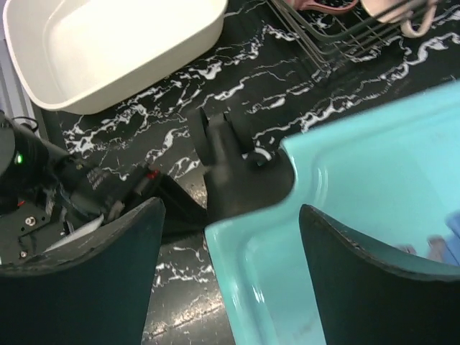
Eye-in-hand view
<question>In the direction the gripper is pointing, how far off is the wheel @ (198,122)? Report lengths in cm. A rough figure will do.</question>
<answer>around 10 cm</answer>
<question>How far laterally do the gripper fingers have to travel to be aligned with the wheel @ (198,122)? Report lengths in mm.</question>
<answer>left: 26 mm</answer>
